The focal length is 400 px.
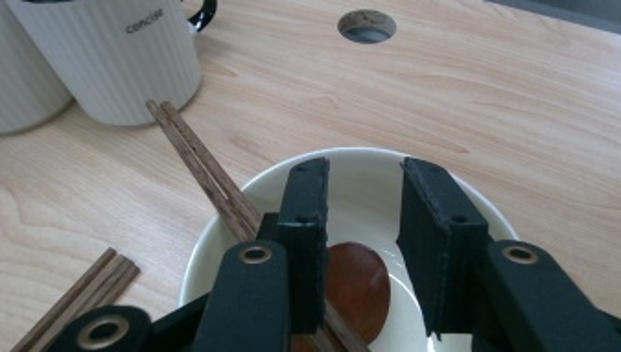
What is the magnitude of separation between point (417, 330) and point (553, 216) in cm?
11.0

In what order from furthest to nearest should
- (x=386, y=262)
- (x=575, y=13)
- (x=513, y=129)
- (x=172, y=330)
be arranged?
(x=575, y=13)
(x=513, y=129)
(x=386, y=262)
(x=172, y=330)

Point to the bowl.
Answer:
[494, 222]

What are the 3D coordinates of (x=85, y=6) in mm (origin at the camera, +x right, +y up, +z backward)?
(-111, 84, -200)

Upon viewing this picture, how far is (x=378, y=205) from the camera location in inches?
7.22

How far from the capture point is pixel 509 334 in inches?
2.32

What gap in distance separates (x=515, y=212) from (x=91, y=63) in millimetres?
255

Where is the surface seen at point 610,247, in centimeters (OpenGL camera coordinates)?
(16.3, -3.9, -20.9)

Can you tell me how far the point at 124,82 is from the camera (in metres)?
0.242

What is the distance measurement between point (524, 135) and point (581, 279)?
9.8 cm

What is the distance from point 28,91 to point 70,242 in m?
0.106

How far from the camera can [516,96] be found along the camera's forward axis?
27.8 cm

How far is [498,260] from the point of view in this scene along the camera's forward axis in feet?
0.221

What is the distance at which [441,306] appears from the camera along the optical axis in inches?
3.04

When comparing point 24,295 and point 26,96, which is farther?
point 26,96

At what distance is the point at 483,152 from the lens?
0.251 metres

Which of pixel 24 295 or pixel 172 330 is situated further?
pixel 24 295

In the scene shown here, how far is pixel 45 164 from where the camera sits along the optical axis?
262mm
